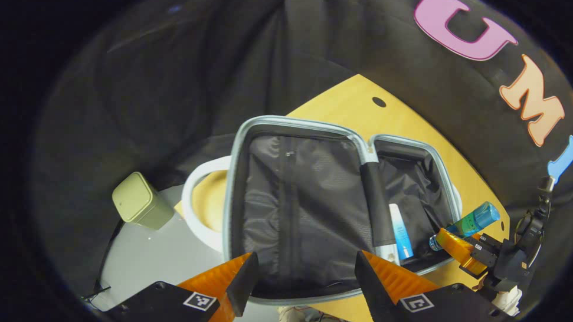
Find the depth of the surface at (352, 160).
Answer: 31.8cm.
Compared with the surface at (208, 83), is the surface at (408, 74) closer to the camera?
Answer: Yep.
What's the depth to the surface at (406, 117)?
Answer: 54.6cm.
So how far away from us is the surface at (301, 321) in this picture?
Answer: 58.6cm.
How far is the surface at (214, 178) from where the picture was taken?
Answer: 30.3cm.
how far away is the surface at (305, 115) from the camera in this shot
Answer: 44.6cm.
